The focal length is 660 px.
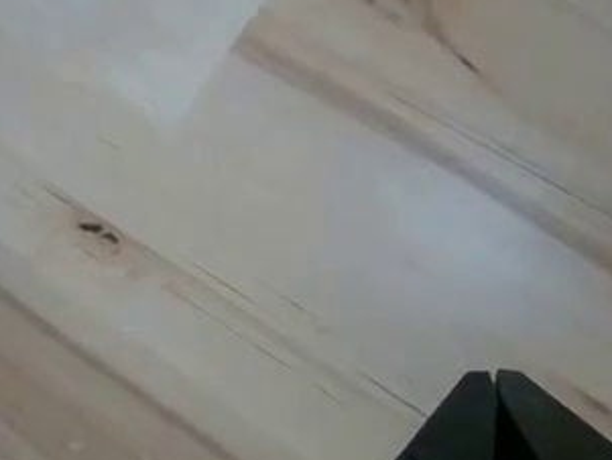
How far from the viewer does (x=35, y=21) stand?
18.6 centimetres

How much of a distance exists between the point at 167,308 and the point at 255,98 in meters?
0.05

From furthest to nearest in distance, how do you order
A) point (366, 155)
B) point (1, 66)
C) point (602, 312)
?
point (1, 66)
point (366, 155)
point (602, 312)

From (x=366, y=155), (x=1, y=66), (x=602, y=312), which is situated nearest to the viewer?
(x=602, y=312)

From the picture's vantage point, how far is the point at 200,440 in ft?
0.48

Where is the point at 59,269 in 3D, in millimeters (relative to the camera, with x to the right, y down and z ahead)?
(-56, 10, 167)

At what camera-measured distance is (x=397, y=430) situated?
0.442 ft

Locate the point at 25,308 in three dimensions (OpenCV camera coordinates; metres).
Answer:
(-0.064, 0.019, 0.167)

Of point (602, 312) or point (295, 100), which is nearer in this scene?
point (602, 312)

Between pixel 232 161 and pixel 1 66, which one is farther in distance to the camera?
pixel 1 66

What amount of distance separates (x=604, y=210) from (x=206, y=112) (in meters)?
0.09

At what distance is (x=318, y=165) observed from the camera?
154 millimetres

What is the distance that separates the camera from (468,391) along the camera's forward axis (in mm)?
91

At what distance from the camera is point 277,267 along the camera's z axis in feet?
0.50

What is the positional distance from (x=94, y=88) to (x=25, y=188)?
0.03m

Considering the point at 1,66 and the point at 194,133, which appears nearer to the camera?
the point at 194,133

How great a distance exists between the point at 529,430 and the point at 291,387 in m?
0.07

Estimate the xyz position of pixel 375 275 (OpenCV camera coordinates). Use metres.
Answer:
(0.015, 0.010, 0.144)

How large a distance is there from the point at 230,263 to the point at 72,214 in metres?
0.04

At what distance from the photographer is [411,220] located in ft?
0.47

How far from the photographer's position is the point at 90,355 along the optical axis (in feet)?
0.52

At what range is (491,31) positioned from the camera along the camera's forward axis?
149mm

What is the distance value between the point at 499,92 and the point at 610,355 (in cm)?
6.2
